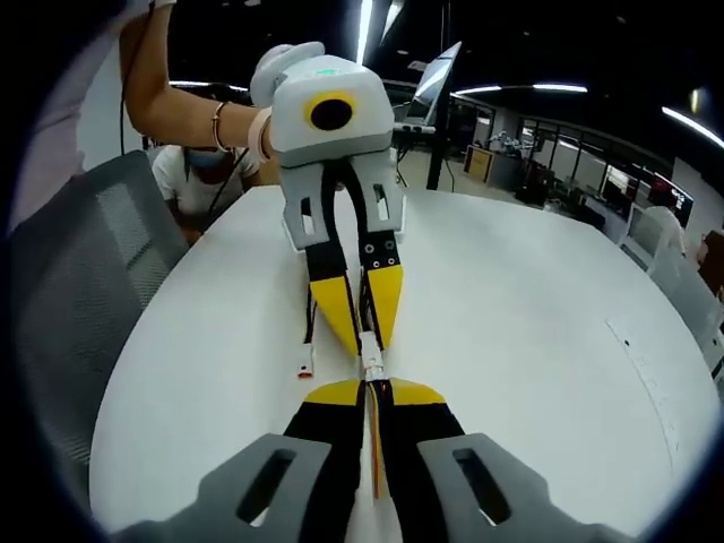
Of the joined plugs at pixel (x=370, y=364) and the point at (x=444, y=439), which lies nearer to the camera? the point at (x=444, y=439)
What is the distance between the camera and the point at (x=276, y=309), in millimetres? 198 millimetres
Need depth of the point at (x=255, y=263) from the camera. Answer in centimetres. 25.0 centimetres
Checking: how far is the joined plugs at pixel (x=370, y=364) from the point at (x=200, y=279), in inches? 8.5 inches
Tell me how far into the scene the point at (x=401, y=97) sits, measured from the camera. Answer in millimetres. 4415 millimetres
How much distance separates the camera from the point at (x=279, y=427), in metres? 0.116 metres
